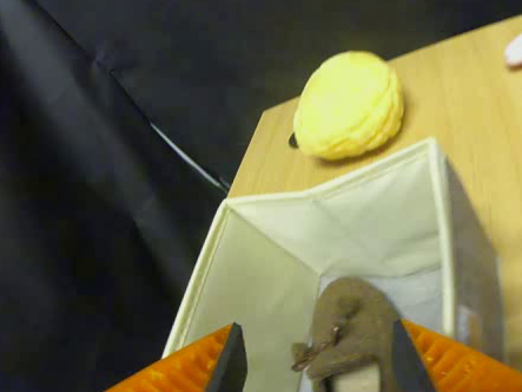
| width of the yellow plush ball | 13.8 cm. |
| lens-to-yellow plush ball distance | 47.9 cm. |
